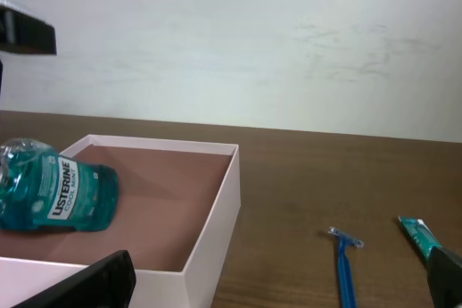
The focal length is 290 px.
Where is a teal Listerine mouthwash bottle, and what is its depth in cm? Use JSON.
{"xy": [54, 191], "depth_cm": 26.5}
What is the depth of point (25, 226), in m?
0.251
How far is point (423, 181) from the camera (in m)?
0.466
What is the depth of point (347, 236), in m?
0.343
